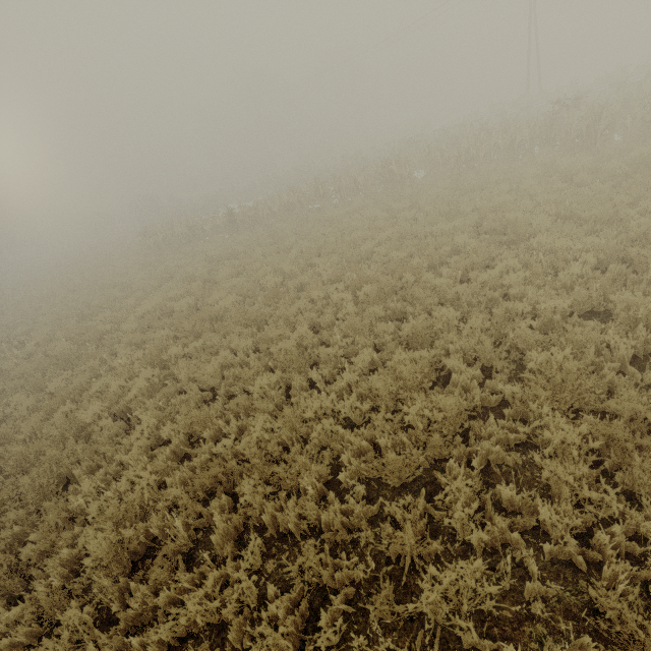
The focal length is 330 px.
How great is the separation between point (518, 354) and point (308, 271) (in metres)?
7.63

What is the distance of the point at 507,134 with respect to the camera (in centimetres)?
1664

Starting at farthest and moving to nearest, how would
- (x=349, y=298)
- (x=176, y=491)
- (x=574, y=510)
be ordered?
(x=349, y=298), (x=176, y=491), (x=574, y=510)

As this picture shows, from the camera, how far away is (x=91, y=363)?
953 centimetres

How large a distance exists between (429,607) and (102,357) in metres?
11.0

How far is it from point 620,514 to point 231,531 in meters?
4.56

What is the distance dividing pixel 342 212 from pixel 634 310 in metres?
13.5

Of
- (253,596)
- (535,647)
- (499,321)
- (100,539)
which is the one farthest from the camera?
(499,321)

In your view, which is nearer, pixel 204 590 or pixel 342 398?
pixel 204 590

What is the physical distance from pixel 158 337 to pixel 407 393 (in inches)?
319

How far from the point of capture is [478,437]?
4613mm

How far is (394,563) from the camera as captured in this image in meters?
3.70

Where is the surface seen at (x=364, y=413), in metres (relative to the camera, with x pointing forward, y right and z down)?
(5.63, 0.68, 1.52)

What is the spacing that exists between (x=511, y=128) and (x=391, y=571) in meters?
21.1

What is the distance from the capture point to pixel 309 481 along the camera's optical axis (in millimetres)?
4484

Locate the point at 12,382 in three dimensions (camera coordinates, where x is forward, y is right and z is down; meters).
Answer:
(10.06, -9.67, 1.78)

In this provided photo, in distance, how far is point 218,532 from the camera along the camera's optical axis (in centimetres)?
425

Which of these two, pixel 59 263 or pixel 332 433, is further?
pixel 59 263

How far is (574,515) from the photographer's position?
10.7ft

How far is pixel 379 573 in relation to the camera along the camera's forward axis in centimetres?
367

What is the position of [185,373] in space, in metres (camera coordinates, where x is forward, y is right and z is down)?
(7.93, -3.41, 1.18)

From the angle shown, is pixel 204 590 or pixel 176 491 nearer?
pixel 204 590
